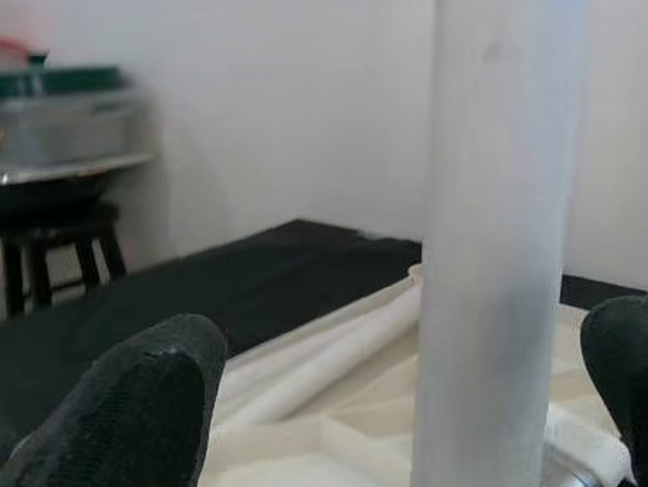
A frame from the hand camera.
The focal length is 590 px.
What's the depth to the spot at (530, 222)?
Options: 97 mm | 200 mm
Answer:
97 mm
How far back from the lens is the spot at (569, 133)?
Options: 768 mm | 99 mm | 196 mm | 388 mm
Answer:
99 mm
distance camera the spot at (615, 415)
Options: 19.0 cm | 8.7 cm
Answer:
8.7 cm
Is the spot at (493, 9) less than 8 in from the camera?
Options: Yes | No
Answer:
Yes
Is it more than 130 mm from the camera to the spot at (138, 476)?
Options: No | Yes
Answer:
No
